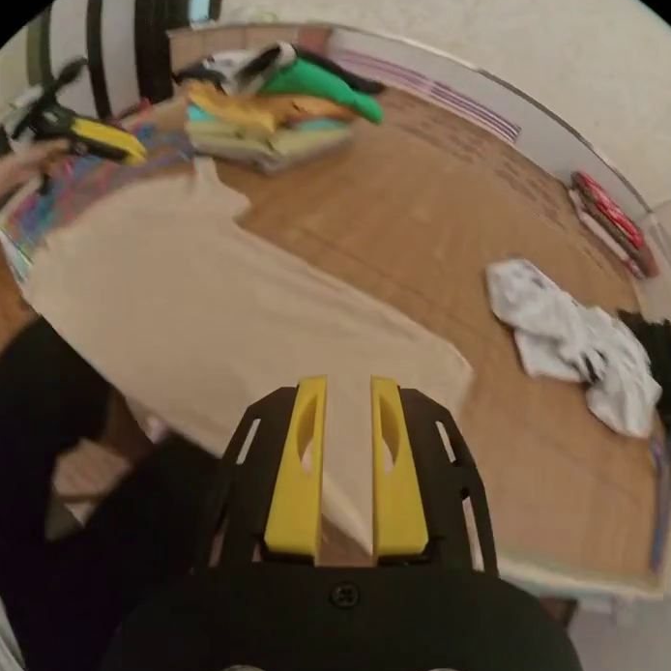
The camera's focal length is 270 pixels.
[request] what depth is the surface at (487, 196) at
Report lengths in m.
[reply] about 0.771 m
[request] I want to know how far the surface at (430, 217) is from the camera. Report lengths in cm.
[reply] about 60.8 cm
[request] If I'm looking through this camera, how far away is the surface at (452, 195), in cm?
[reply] about 69.8 cm
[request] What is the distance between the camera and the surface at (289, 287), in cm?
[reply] about 40.2 cm
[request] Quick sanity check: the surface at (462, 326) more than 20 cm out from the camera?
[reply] yes
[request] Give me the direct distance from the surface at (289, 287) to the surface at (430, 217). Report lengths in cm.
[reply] about 42.1 cm
